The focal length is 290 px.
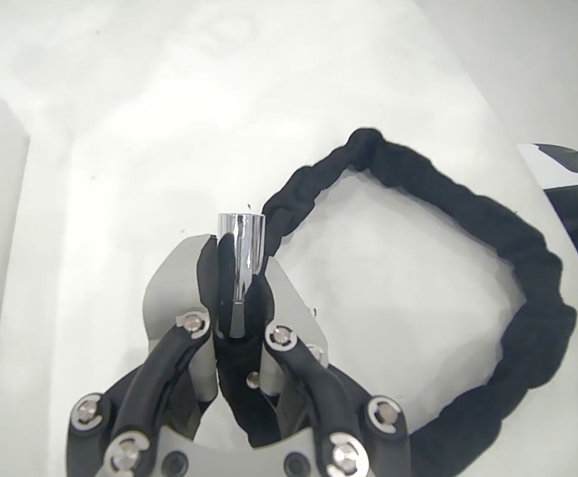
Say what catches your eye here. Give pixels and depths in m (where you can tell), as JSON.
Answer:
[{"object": "chain lock", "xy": [528, 303]}, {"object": "chrome lock cylinder", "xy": [240, 245], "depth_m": 0.111}]

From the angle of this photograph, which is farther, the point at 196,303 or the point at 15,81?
the point at 15,81

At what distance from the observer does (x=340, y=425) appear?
65 mm

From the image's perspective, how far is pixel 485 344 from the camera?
18.2 centimetres

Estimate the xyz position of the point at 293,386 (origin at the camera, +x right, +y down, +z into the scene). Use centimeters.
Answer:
(0.2, 4.2, 7.8)

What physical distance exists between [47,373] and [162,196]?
12.7 cm

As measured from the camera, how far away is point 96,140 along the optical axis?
199mm

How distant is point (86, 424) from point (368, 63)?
0.33m

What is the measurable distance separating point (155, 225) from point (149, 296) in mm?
100

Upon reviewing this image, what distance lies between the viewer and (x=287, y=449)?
0.06 meters

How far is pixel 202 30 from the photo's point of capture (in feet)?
0.90

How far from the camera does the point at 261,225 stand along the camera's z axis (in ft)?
0.38

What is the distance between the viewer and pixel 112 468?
0.05 metres

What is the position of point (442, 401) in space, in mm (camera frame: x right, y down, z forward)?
(86, 91, 161)

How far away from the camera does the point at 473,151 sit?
25.4 centimetres

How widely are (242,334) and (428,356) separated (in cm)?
12.3

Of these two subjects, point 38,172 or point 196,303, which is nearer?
point 196,303

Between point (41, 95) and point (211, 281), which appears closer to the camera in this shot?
point (211, 281)
